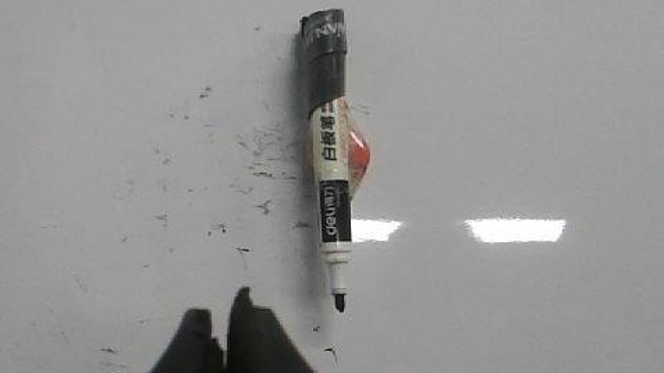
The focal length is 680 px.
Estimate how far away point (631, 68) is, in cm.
32.4
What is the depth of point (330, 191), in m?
0.300
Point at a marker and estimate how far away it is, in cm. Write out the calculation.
Pixel: (322, 29)
Endpoints: (321, 12), (345, 295)
Size in pixels = sqrt((345 - 321)^2 + (295 - 12)^2) = 284 px
Real size ≈ 12.8 cm
Distance = focal length * real size / size in pixels = 680 * 12.8 / 284 = 30.6 cm
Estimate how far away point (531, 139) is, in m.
0.324
